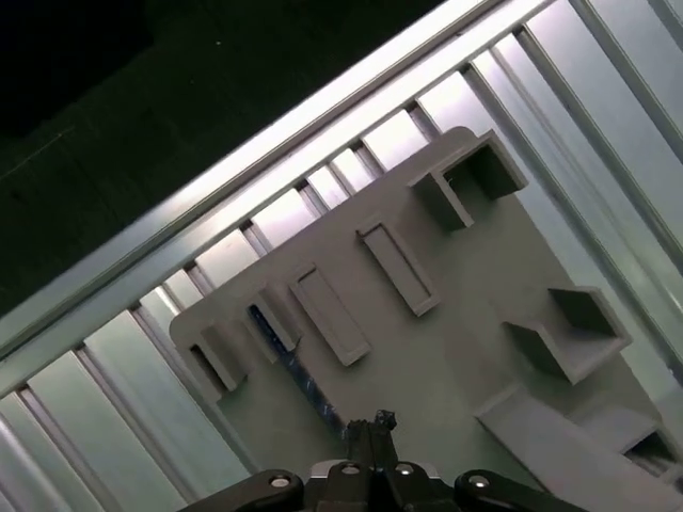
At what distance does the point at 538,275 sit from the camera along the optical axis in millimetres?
243

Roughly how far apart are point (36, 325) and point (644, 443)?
0.340 meters

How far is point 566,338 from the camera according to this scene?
235 mm

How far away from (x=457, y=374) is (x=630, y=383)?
10.4 centimetres

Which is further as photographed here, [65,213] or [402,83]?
[65,213]

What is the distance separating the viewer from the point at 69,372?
0.785 ft

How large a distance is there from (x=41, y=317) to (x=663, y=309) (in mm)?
365

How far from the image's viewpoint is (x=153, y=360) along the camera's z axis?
24.1cm

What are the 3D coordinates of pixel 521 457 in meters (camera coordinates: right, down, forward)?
(0.081, 0.087, 0.187)

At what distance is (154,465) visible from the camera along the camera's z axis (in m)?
0.241

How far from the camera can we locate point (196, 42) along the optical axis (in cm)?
103.6

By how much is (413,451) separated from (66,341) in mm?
208

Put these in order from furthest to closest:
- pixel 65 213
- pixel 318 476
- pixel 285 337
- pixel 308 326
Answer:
pixel 65 213
pixel 308 326
pixel 285 337
pixel 318 476

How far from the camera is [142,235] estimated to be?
0.788 feet

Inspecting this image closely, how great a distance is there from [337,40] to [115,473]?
1060 mm

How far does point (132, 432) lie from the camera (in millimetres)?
240

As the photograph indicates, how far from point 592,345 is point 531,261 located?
0.178ft

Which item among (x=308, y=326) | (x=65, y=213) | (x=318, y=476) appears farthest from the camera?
(x=65, y=213)

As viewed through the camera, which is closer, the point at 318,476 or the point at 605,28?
the point at 318,476

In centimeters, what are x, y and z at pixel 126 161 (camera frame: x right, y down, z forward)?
(-52.3, -24.6, 102.9)

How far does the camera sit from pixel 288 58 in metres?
1.043

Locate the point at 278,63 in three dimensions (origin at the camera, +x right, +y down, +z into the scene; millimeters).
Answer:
(-153, -491, 1041)

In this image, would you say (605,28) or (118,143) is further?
(118,143)
